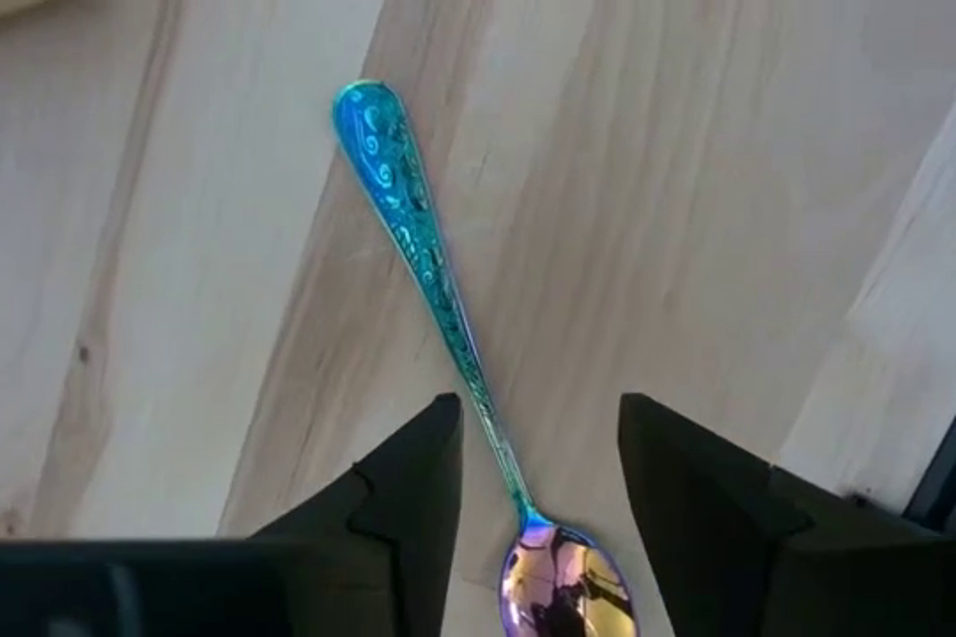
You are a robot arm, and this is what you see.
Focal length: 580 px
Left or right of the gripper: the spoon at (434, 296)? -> Left
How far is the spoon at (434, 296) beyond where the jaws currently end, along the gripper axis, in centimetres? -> 4.2 centimetres
